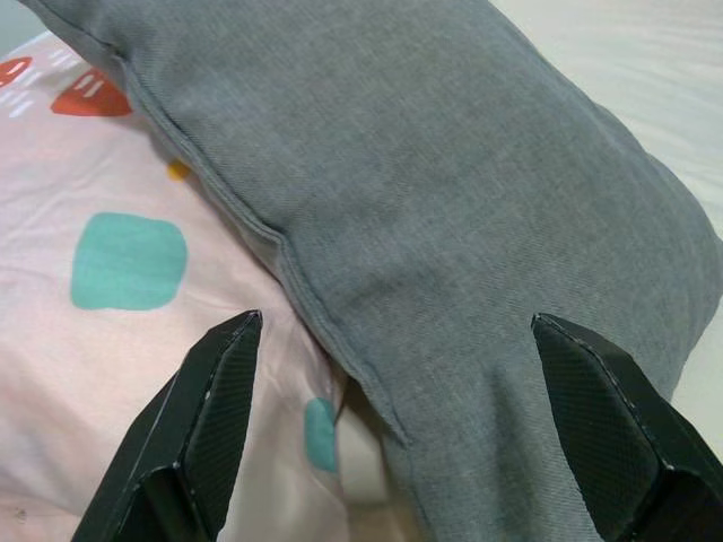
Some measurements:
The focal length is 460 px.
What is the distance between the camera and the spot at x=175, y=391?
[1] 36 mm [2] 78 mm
[2]
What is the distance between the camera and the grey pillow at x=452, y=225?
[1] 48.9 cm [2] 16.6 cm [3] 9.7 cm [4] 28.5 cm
[2]
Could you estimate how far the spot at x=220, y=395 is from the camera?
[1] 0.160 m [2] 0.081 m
[2]
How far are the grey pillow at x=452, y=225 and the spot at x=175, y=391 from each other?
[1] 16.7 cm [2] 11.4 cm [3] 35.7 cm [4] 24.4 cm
[2]
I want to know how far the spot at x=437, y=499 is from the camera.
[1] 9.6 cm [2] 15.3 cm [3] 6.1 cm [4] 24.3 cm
[2]
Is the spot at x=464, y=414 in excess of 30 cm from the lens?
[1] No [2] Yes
[1]
